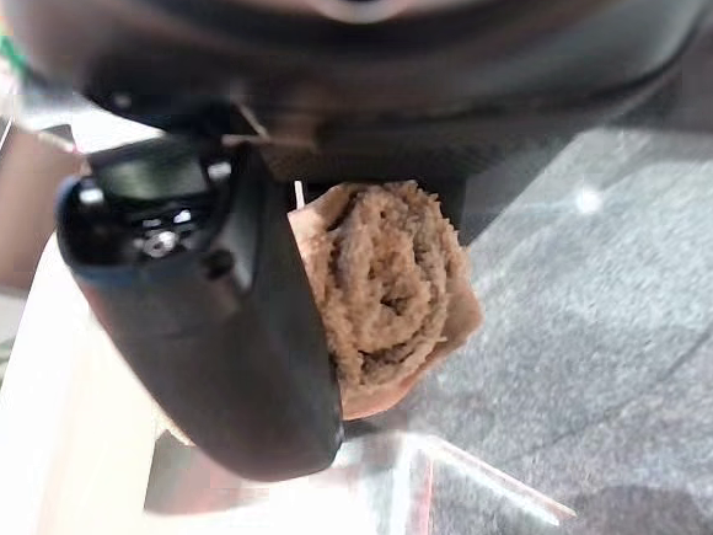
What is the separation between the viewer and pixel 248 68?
48 millimetres

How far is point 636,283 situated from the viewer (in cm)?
44.3

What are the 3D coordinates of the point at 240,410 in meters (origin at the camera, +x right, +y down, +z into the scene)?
(-0.022, 0.026, 0.068)

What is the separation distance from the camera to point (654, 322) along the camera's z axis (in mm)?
421

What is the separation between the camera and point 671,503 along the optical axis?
360 mm

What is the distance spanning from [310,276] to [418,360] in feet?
0.108

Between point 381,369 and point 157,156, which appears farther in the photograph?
point 381,369

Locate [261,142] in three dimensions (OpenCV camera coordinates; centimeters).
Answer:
(-1.6, -2.0, 6.1)

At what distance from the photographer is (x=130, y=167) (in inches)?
2.20

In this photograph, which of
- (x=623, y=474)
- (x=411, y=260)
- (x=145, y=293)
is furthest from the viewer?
(x=623, y=474)

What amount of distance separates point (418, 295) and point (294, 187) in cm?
4.9

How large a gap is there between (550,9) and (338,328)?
0.064 m

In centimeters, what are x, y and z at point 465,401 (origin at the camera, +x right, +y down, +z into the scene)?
(15.0, 18.6, 51.8)

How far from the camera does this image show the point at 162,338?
5.6 cm

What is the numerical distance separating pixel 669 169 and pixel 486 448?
39.8cm

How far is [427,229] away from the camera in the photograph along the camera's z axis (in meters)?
0.089

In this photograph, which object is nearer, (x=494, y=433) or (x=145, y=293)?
(x=145, y=293)

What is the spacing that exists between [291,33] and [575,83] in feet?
0.120

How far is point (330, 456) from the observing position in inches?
3.43

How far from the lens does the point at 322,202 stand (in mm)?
90

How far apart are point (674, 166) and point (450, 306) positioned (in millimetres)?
501

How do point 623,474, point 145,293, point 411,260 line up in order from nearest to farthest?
point 145,293 < point 411,260 < point 623,474

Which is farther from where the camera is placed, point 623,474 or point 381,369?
point 623,474
